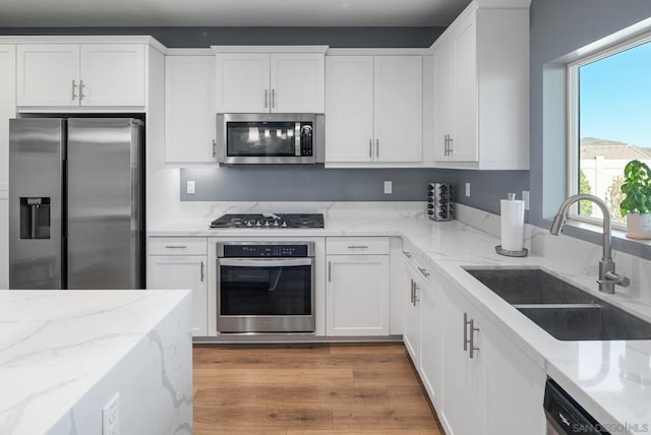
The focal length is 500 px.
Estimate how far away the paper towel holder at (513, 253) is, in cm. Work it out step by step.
Opposite edges: (495, 250), (528, 253)
Actual size: about 16.8 cm
Size in the image = sqrt((528 - 495)^2 + (253 - 250)^2) = 33 px
Distance = focal length * actual size / size in the image = 500 * 16.8 / 33 = 254.5 cm
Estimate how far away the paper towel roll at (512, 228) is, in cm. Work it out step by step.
Opposite edges: (512, 199), (512, 251)
Actual size: about 26.4 cm
Size in the image = 251 - 199 = 52 px
Distance = focal length * actual size / size in the image = 500 * 26.4 / 52 = 253.8 cm
